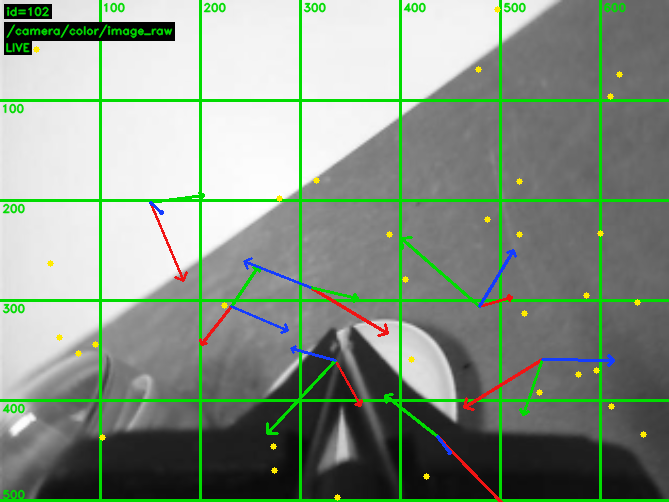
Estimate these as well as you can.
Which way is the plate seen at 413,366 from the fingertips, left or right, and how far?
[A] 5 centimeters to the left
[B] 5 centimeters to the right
[B]
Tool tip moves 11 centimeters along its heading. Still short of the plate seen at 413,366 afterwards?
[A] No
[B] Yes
[B]
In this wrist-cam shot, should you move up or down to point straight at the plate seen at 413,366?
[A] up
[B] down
[B]
